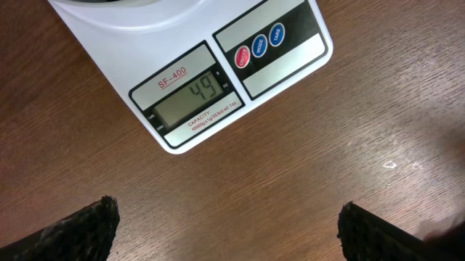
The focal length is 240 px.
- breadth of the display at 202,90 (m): 0.019
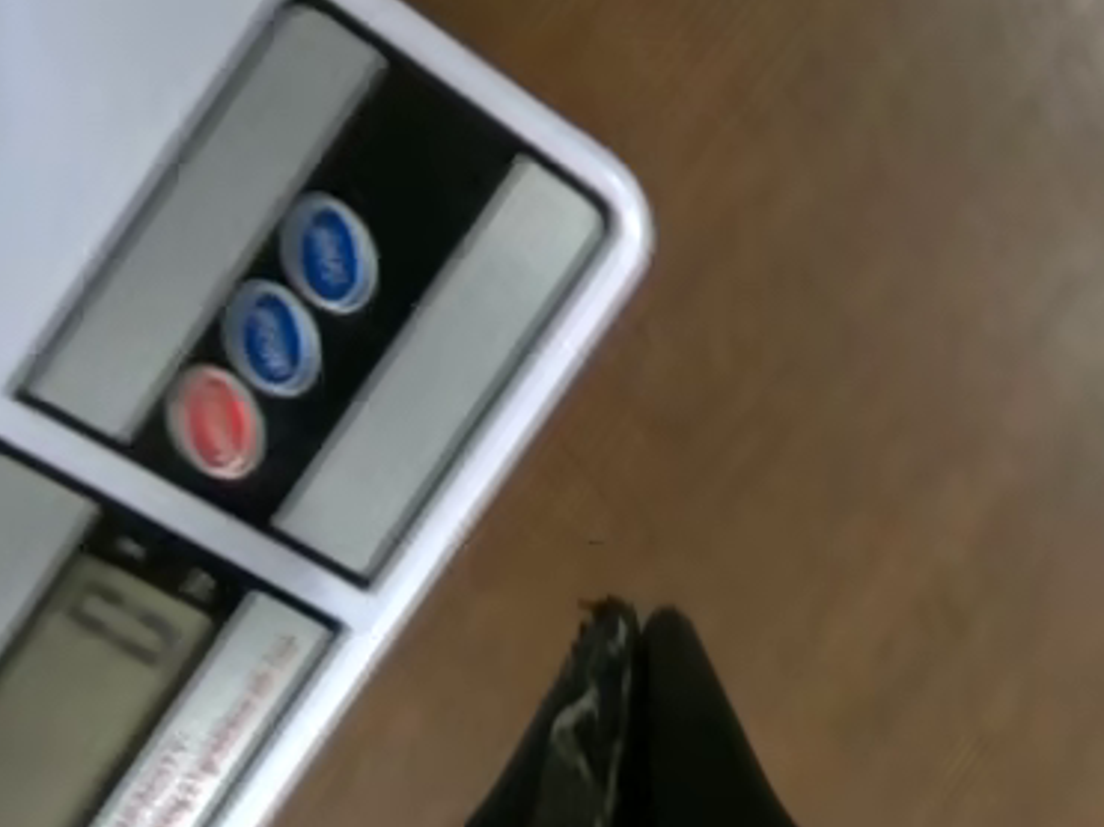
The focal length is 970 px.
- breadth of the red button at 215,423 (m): 0.016
